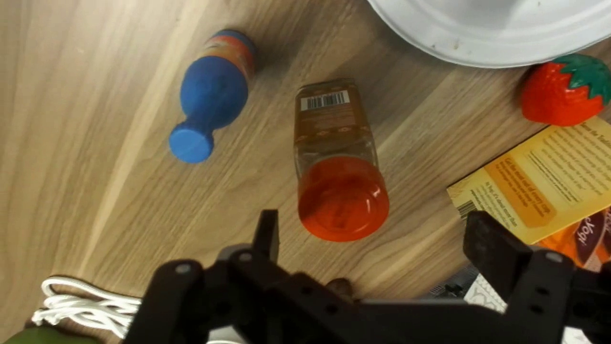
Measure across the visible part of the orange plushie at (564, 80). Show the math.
Physical size ~ 4.2 cm
Endpoints: (564, 55), (564, 126)
Apparent size = 126 - 55 = 71 px
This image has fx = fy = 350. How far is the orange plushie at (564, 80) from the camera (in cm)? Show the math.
Depth = focal length * physical size / apparent size = 350 * 4.2 / 71 = 20.7 cm
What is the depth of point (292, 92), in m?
0.243
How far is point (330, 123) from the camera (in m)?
0.188
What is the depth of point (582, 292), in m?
0.110
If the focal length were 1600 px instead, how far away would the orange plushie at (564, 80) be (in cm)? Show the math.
Depth = focal length * physical size / apparent size = 1600 * 4.2 / 71 = 94.6 cm
